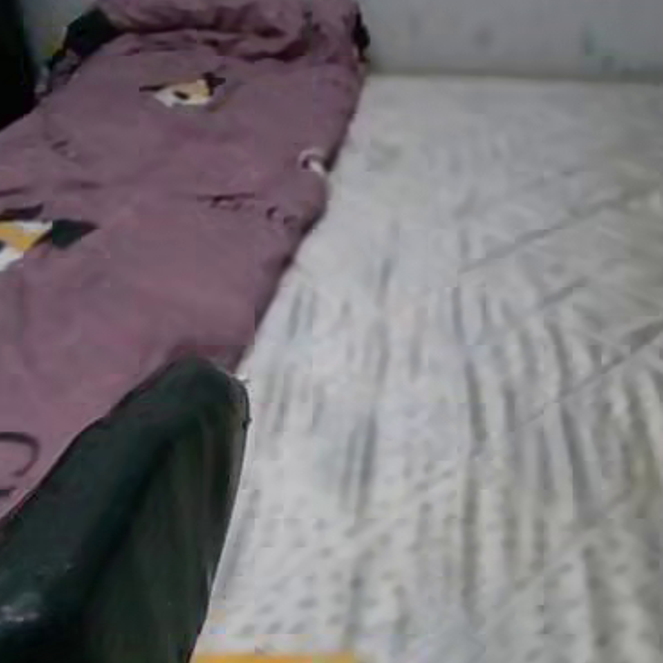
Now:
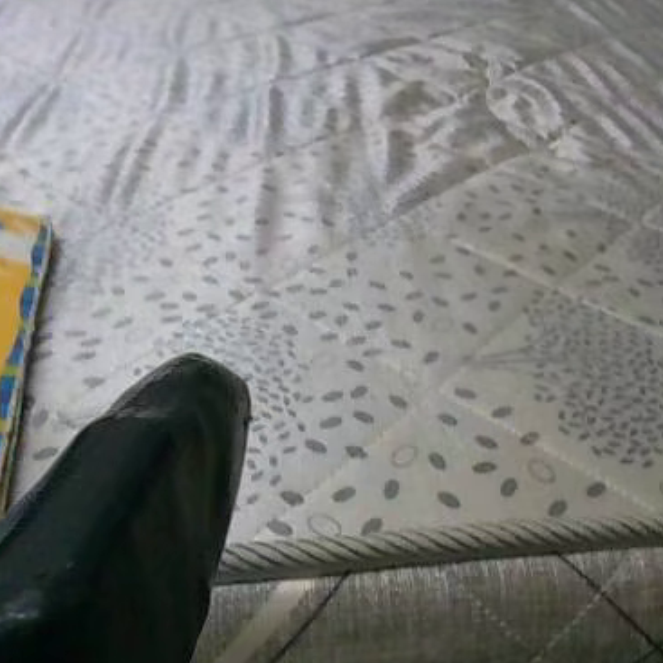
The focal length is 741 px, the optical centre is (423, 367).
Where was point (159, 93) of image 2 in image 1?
[461, 423]
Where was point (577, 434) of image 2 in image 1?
out of view
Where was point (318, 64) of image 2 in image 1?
[595, 366]
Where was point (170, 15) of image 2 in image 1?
[443, 293]
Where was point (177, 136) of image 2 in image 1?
[492, 496]
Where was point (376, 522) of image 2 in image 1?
out of view
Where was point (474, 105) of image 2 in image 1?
out of view
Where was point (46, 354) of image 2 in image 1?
out of view
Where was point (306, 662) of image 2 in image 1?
out of view
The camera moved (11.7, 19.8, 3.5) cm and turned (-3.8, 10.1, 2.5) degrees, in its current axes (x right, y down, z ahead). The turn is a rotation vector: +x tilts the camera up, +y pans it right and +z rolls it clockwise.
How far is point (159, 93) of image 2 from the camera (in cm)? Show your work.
In image 1: (461, 423)
Lens distortion: small
Corrected for the turn = (461, 423) rotated by (3.8, -10.1, -2.5) degrees = (331, 375)
Parallax in y = 375 − 93 = 282 px
Pixels from centre = 375 − 367 = 8 px
Depth = (focal length × move down − pixels from centre × move ahead) / parallax = (741 × 19.8 − 8 × 3.5) / 282 = (14671.8 − 28) / 282 = 14643.8 / 282 = 51.9 cm
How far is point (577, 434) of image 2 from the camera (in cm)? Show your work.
In image 1: out of view, so can't triangulate
Depth ≈ 29.3 cm
